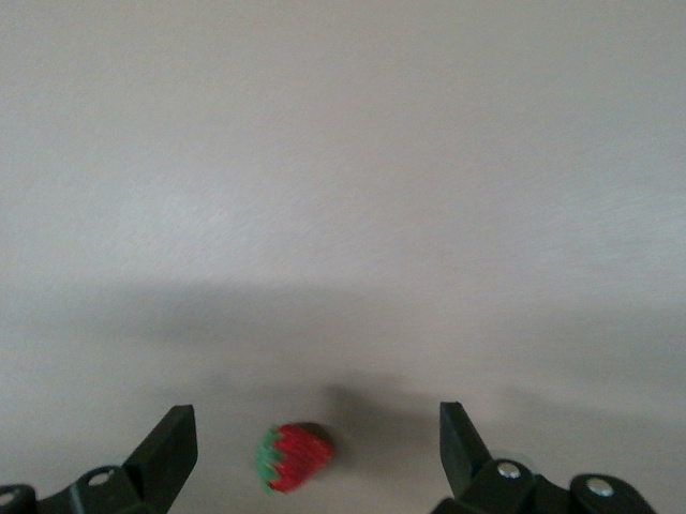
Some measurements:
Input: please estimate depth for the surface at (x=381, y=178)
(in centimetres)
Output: 21.3 centimetres
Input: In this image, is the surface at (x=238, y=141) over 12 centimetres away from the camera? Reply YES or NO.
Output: YES
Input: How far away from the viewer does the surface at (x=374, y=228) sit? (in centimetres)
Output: 21.3 centimetres
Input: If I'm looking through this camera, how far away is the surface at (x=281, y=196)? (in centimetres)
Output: 22.5 centimetres
